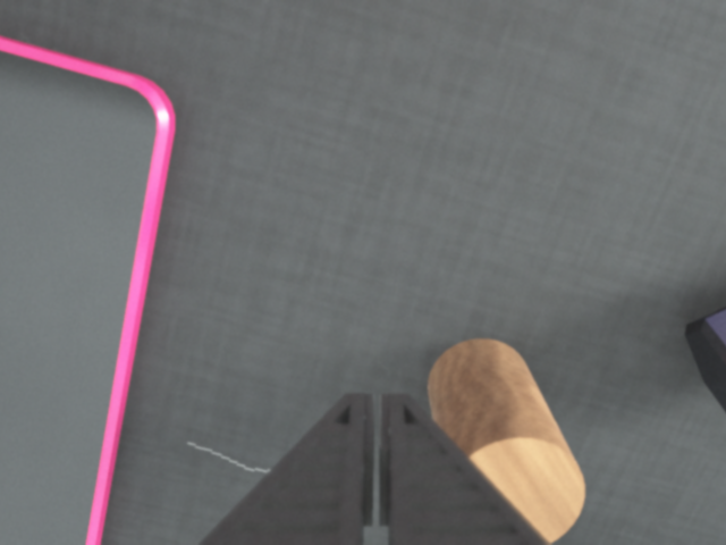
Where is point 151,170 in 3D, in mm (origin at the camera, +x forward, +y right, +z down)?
(146, -48, -23)

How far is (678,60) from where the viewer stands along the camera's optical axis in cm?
14.5

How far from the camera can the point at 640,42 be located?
0.144 m

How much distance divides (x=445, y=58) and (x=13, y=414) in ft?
0.453

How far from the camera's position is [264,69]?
14.7cm

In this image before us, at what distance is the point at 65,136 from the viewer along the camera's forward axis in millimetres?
144

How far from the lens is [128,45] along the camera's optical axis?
0.478 feet

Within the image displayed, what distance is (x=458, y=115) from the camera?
150mm

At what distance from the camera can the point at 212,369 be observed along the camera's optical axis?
0.171 metres

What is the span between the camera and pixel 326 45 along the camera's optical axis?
5.71 inches

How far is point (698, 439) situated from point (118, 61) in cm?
17.8

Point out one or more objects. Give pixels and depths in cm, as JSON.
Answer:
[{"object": "cylinder", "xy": [507, 432], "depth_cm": 12.6}, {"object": "phone", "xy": [18, 281], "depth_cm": 15.5}]

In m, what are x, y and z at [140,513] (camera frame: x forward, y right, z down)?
(0.185, -0.063, 0.069)

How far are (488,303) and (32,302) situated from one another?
0.111m
